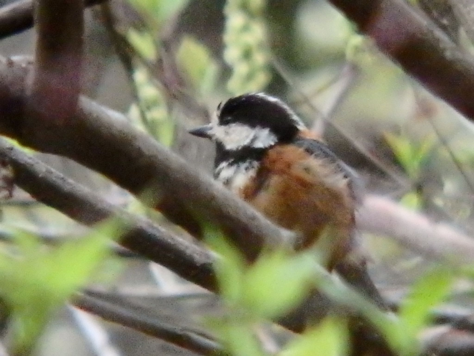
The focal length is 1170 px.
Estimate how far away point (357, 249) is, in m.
0.518
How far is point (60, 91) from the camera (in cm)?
31.0
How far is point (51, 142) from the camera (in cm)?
31.0
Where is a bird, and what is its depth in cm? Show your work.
Pixel: (289, 178)
Edge pixels: (223, 104), (382, 305)
Size in pixels = √((382 − 223)² + (305 − 104)²) = 256 px
Physical size ≈ 11.3 cm
Depth = focal length × physical size / size in pixels = 1170 × 11.3 / 256 = 51.6 cm
